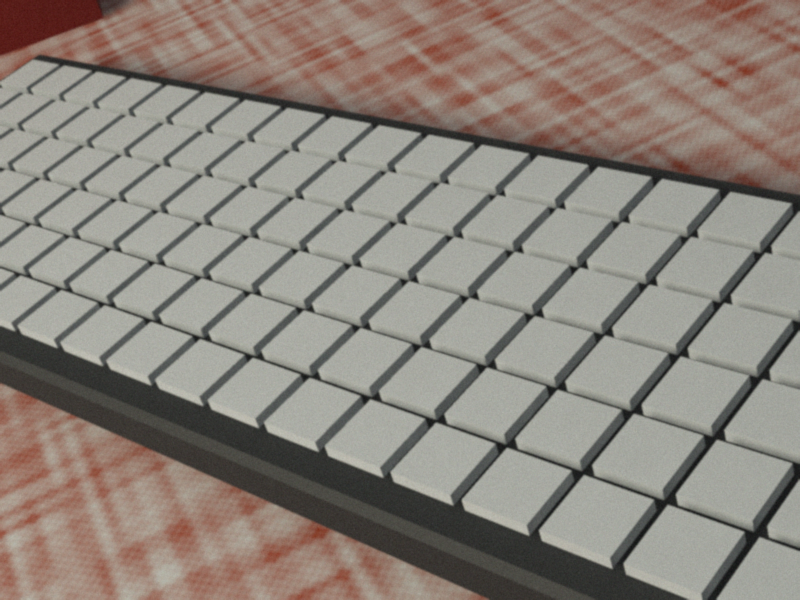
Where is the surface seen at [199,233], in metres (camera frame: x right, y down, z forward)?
(-0.055, -0.018, 0.389)

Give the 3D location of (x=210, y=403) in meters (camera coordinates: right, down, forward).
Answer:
(-0.044, 0.024, 0.329)

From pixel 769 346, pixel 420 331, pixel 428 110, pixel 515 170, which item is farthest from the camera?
pixel 428 110

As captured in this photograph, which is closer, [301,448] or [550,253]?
[301,448]

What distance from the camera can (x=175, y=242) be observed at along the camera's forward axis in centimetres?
39.0

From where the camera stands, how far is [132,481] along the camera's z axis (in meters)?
0.339

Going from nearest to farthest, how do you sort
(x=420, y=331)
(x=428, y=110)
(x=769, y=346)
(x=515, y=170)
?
(x=769, y=346), (x=420, y=331), (x=515, y=170), (x=428, y=110)

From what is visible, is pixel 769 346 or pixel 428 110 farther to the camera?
pixel 428 110

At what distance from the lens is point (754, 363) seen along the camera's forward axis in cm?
29.0

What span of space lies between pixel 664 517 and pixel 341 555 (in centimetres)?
7.4

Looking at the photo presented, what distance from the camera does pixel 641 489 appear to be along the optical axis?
274mm

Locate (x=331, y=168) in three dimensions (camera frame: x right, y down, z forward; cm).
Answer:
(-1.9, -3.7, 39.8)

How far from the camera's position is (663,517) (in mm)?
264

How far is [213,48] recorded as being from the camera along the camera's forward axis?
0.525 m

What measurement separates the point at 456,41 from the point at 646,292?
185mm

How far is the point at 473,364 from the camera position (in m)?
0.314

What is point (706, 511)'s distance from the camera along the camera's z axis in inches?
10.43

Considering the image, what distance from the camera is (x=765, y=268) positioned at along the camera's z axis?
314 millimetres

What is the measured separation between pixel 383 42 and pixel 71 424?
0.194 m

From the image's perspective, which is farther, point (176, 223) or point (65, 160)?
point (65, 160)

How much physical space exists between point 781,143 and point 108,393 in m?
0.190

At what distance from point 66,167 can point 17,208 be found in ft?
0.073

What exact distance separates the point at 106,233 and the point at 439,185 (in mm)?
99
